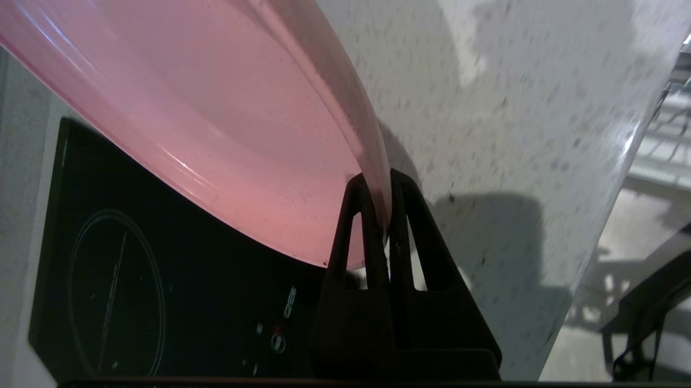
- Tell me how far into the scene the surface at (376, 96) sits, measured from the camera.
- Approx. 212 mm
- Where along the depth axis is the surface at (74, 119), counting from the camera?
- Approx. 416 mm
- Relative to the camera, is the surface at (104, 153) nearer than the surface at (428, 185)? Yes or no?
- No
- Find the distance between the surface at (142, 181) and the camera.
- Approx. 342 mm
- How far away does the surface at (556, 313) sit from the point where this was shot?
- Approx. 163 mm
- How far away from the viewer does the surface at (138, 369) sit?
- Approx. 339 mm
